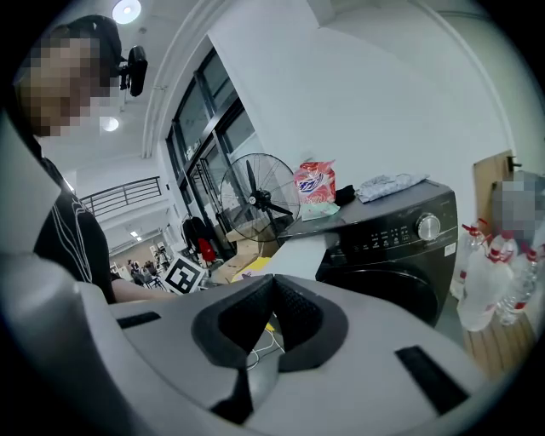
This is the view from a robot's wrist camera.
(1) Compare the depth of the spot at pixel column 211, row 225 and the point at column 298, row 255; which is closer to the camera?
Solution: The point at column 298, row 255.
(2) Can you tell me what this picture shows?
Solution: A wide-angle view from a gripper shows a dark front-loading washing machine with items on top, a large fan, plastic bottles on the right and a person in dark clothes on the left, inside a white-walled room.
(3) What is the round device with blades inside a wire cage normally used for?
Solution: Blowing air to cool people
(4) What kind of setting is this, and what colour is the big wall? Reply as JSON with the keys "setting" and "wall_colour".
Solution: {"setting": "indoors", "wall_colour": "white"}
